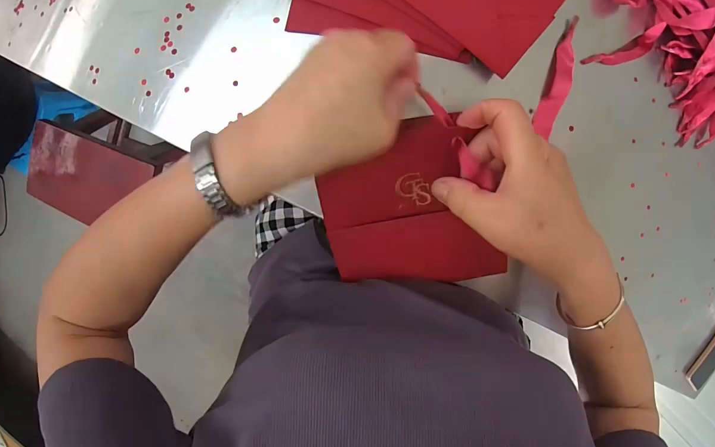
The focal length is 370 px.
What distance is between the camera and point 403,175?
263 mm

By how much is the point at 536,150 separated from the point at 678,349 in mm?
431

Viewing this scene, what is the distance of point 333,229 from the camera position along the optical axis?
28.1 cm

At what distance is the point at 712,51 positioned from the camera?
0.655 feet

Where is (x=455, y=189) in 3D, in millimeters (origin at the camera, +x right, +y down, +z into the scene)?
(64, -23, 234)

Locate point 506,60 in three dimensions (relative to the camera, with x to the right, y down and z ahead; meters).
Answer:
(0.105, -0.123, 0.235)

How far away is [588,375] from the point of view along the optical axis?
9.78 inches

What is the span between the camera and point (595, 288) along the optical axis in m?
0.203

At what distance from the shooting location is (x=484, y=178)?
0.242 meters

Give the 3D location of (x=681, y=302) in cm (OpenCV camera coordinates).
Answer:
(41.2, 9.4, 32.3)

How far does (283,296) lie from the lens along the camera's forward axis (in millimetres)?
308

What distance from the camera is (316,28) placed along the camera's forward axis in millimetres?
241

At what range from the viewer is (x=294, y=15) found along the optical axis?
0.238 metres
